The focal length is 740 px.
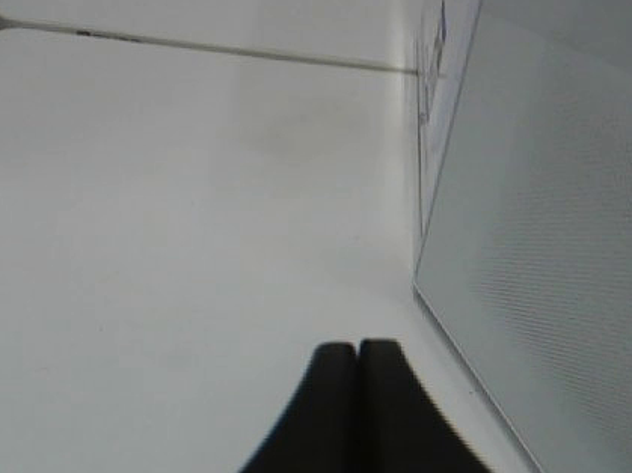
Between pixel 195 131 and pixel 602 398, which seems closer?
pixel 602 398

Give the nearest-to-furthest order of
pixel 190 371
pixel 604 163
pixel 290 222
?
1. pixel 604 163
2. pixel 190 371
3. pixel 290 222

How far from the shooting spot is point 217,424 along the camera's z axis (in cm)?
37.8

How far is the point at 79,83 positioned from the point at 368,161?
0.742 ft

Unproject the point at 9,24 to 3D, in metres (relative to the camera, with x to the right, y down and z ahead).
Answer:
(-0.246, -0.171, 0.619)

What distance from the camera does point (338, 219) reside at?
48.2 centimetres

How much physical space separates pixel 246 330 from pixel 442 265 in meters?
0.115

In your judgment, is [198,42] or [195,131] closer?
[195,131]

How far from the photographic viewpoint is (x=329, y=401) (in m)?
0.097

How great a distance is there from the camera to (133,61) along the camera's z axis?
591 millimetres

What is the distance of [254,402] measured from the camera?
38.6 cm

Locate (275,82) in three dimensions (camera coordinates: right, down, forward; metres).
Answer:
(-0.032, -0.121, 0.582)

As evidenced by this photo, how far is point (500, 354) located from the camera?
36.5 cm

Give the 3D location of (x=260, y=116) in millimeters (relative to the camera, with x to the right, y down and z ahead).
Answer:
(-41, -89, 552)

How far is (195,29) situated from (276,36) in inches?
2.64

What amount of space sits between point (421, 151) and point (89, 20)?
30.6 centimetres

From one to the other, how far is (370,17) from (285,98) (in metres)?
0.137

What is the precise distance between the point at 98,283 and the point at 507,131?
0.252 m

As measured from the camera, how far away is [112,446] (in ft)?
1.208

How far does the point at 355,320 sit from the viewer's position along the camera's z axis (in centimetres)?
42.6

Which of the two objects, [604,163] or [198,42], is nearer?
[604,163]

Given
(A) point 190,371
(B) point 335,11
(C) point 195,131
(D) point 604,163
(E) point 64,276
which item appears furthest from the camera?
(B) point 335,11

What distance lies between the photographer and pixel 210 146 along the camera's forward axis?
1.723ft
